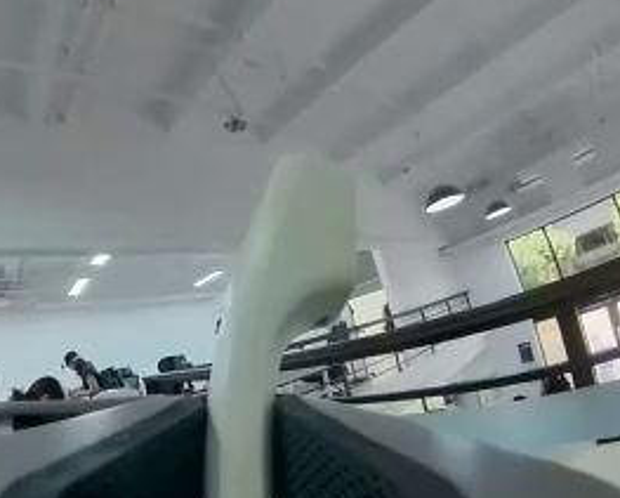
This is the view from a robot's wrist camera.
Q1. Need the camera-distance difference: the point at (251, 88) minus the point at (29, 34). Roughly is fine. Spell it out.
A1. one hundred seventy-eight centimetres

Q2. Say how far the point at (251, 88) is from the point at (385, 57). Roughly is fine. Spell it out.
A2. one hundred sixty-four centimetres

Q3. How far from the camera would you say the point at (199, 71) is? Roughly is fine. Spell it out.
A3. three hundred nineteen centimetres

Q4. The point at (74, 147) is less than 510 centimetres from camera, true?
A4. yes

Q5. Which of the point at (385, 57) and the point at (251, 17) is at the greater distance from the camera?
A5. the point at (385, 57)

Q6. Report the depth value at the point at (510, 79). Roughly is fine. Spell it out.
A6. four hundred fifty-three centimetres

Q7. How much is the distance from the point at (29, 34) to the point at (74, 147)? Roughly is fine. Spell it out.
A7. one hundred thirty centimetres

